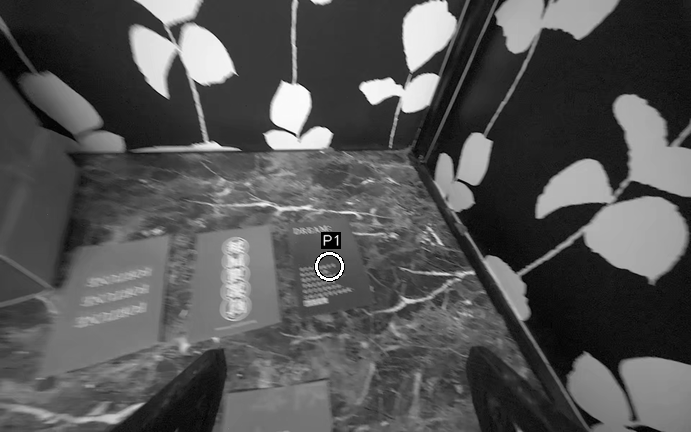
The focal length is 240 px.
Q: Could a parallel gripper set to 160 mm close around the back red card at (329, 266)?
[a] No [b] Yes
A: b
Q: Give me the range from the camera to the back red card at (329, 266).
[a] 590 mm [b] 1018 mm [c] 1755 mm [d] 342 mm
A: d
